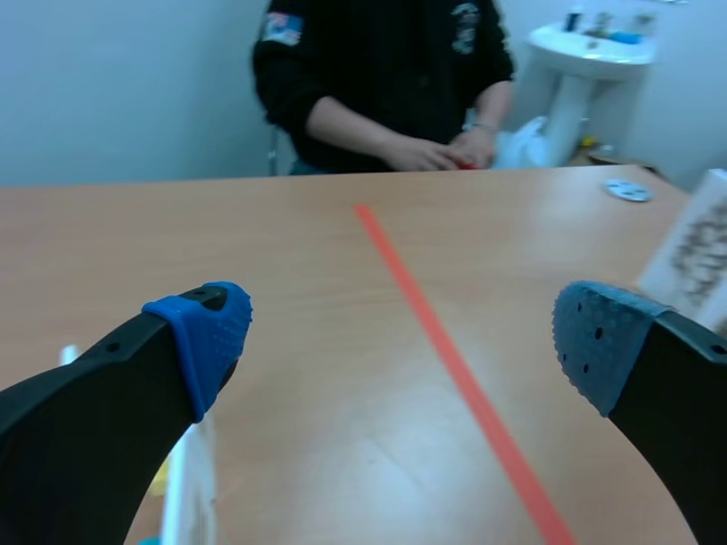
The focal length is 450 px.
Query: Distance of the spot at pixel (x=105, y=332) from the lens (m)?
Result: 0.378 m
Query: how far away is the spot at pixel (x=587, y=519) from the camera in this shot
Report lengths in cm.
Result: 30.0 cm
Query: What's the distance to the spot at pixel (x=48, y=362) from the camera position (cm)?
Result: 34.8 cm
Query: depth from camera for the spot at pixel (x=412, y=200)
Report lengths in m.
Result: 0.621 m
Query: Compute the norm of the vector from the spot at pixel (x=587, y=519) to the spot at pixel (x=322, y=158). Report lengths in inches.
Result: 31.4 in
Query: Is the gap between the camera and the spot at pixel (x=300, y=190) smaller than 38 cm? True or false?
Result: False
